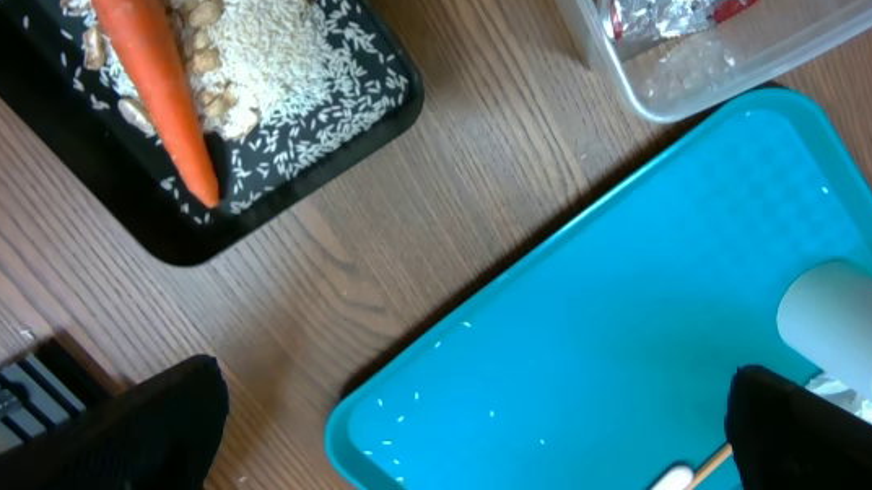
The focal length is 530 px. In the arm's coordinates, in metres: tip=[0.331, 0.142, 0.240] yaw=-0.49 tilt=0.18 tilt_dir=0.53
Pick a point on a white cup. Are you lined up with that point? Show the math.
White cup: pixel (851, 326)
Where the gripper would land: (441, 133)
Error right in the image ≈ 0.256 m
Error up in the image ≈ -0.114 m
Image right, in the arm's axes = (cos(yaw), sin(yaw)) = (cos(-0.49), sin(-0.49)) = (0.882, -0.471)
Image up, in the arm's axes = (-sin(yaw), cos(yaw)) = (0.471, 0.882)
Move = error right × image right + error up × image up = 0.256 × (0.882, -0.471) + (-0.114) × (0.471, 0.882) = (0.172, -0.221) m
Goal = tip + move = (0.331, 0.142) + (0.172, -0.221) = (0.503, -0.079) m
Distance to move = √(0.172² + (-0.221)²) = 0.280 m
Lined up (within 0.02 m)? 0.280 ≥ 0.02, so no
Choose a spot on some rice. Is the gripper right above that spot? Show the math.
Rice: pixel (283, 69)
Where the gripper would land: (441, 133)
Error right in the image ≈ -0.091 m
Error up in the image ≈ 0.040 m
Image right, in the arm's axes = (cos(yaw), sin(yaw)) = (cos(-0.49), sin(-0.49)) = (0.882, -0.471)
Image up, in the arm's axes = (-sin(yaw), cos(yaw)) = (0.471, 0.882)
Move = error right × image right + error up × image up = -0.091 × (0.882, -0.471) + 0.040 × (0.471, 0.882) = (-0.061, 0.078) m
Goal = tip + move = (0.331, 0.142) + (-0.061, 0.078) = (0.270, 0.220) m
Distance to move = √((-0.061)² + 0.078²) = 0.099 m
Lined up (within 0.02 m)? 0.099 ≥ 0.02, so no
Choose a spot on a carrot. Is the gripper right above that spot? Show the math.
Carrot: pixel (130, 15)
Where the gripper would land: (441, 133)
Error right in the image ≈ -0.156 m
Error up in the image ≈ 0.069 m
Image right, in the arm's axes = (cos(yaw), sin(yaw)) = (cos(-0.49), sin(-0.49)) = (0.882, -0.471)
Image up, in the arm's axes = (-sin(yaw), cos(yaw)) = (0.471, 0.882)
Move = error right × image right + error up × image up = -0.156 × (0.882, -0.471) + 0.069 × (0.471, 0.882) = (-0.105, 0.134) m
Goal = tip + move = (0.331, 0.142) + (-0.105, 0.134) = (0.226, 0.276) m
Distance to move = √((-0.105)² + 0.134²) = 0.170 m
Lined up (within 0.02 m)? 0.170 ≥ 0.02, so no
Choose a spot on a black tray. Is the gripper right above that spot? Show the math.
Black tray: pixel (116, 161)
Where the gripper would land: (441, 133)
Error right in the image ≈ -0.193 m
Error up in the image ≈ -0.012 m
Image right, in the arm's axes = (cos(yaw), sin(yaw)) = (cos(-0.49), sin(-0.49)) = (0.882, -0.471)
Image up, in the arm's axes = (-sin(yaw), cos(yaw)) = (0.471, 0.882)
Move = error right × image right + error up × image up = -0.193 × (0.882, -0.471) + (-0.012) × (0.471, 0.882) = (-0.176, 0.080) m
Goal = tip + move = (0.331, 0.142) + (-0.176, 0.080) = (0.155, 0.222) m
Distance to move = √((-0.176)² + 0.080²) = 0.193 m
Lined up (within 0.02 m)? 0.193 ≥ 0.02, so no
